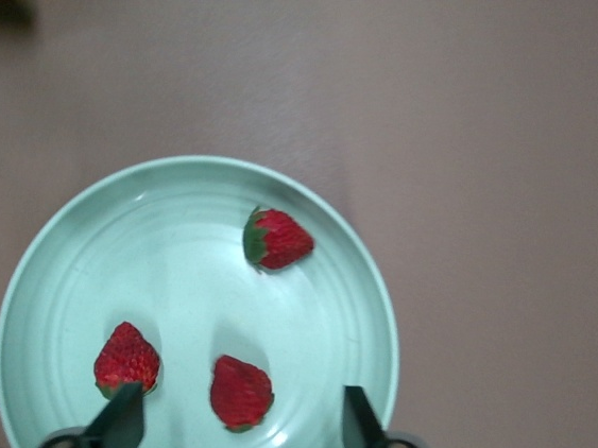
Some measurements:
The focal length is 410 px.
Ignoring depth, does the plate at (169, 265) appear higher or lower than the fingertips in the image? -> higher
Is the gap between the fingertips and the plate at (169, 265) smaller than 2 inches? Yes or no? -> no
